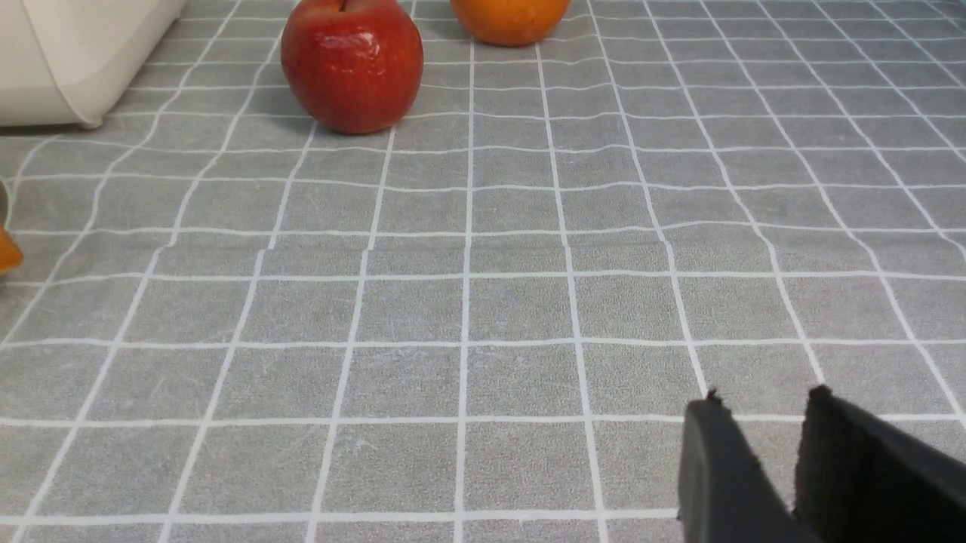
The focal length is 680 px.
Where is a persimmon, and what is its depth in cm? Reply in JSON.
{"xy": [508, 23], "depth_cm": 48.0}
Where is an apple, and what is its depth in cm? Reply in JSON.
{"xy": [350, 38], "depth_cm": 36.9}
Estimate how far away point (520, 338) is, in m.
0.290
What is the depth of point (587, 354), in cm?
28.4
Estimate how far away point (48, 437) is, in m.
0.253
